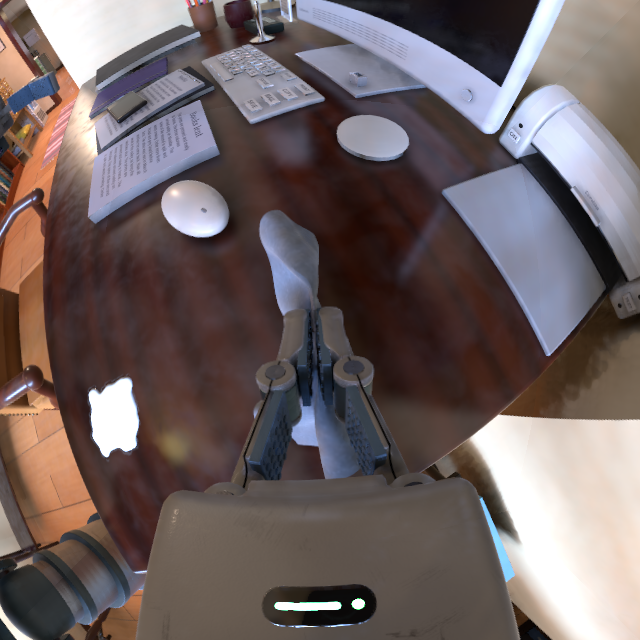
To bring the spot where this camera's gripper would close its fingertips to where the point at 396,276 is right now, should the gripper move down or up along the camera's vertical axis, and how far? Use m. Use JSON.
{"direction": "up", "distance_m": 0.053}

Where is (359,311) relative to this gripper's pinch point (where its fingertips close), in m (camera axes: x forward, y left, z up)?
(0.113, -0.038, 0.019)

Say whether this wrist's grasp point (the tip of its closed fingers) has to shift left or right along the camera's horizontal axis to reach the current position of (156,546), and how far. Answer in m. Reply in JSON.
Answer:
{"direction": "left", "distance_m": 0.031}

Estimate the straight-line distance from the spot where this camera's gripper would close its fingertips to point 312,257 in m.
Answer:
0.05

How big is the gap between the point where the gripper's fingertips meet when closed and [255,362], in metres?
0.12

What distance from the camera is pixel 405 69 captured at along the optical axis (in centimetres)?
29.4

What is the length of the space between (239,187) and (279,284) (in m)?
0.17

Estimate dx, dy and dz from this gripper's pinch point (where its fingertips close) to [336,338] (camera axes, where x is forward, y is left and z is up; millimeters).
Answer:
(-18, -9, 4)

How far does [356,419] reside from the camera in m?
0.08

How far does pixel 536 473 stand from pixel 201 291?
509 mm

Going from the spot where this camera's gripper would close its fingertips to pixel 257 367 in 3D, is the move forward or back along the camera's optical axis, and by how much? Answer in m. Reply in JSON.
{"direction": "forward", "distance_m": 0.102}

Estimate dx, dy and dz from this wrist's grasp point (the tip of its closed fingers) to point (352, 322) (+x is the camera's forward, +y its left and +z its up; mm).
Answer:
(110, -31, 9)

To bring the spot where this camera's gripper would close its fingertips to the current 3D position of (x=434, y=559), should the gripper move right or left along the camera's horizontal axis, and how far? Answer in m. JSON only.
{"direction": "right", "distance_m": 0.023}

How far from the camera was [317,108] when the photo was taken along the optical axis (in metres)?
0.32

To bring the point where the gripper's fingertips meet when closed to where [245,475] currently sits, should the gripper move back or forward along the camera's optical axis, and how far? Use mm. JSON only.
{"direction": "back", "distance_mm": 63}

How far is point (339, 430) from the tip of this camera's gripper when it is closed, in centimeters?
4.4

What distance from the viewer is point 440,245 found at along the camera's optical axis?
0.868 feet

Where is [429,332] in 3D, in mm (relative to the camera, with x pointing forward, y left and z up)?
(243, -100, -11)

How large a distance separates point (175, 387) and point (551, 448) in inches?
17.30

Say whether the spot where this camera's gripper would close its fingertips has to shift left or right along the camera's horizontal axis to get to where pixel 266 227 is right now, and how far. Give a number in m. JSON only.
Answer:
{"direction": "left", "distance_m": 0.030}
